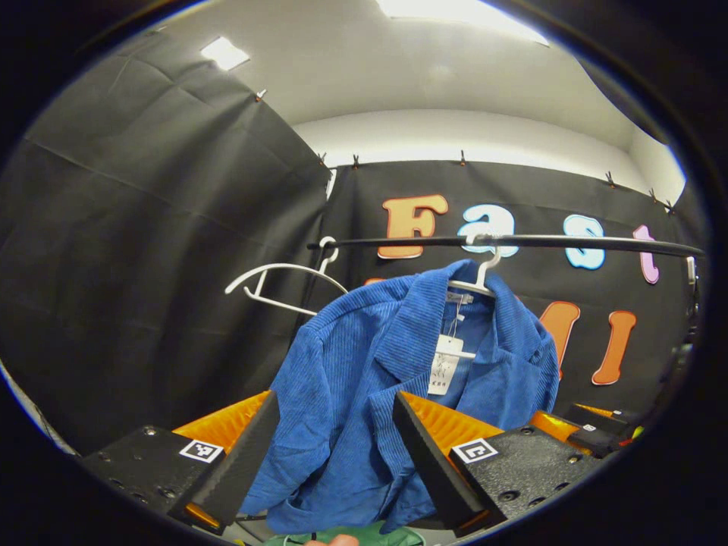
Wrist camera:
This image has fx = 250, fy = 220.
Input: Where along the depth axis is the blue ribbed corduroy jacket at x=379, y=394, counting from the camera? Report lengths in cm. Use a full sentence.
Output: In camera coordinates, the blue ribbed corduroy jacket at x=379, y=394 has a depth of 22.0cm.
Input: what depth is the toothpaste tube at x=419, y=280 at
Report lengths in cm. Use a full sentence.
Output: There isn't a toothpaste tube in this view.
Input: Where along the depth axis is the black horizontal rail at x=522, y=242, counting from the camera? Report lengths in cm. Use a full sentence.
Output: The range from the camera to the black horizontal rail at x=522, y=242 is 27.2cm.
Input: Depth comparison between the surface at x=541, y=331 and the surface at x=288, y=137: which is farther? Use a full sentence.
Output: Out of the surface at x=541, y=331 and the surface at x=288, y=137, the one further from the camera is the surface at x=288, y=137.
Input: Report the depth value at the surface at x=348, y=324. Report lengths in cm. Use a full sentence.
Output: Measured from the camera, the surface at x=348, y=324 is 26.1cm away.
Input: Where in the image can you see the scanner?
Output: I can't find the scanner in this picture.
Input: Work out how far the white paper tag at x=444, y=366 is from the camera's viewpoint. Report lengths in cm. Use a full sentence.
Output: The picture puts the white paper tag at x=444, y=366 at a depth of 29.0cm.
